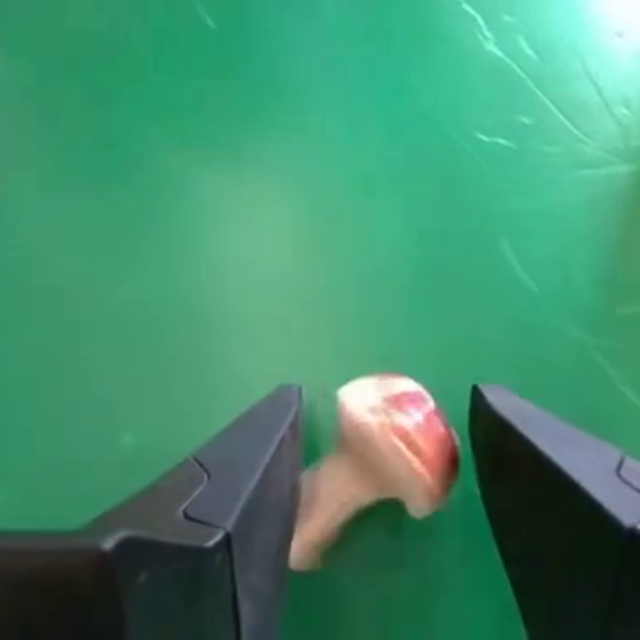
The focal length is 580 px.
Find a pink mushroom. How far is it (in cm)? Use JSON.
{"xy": [393, 461], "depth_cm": 10.0}
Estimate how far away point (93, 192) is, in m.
0.140
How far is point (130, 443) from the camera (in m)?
0.117
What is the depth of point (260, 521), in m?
0.070
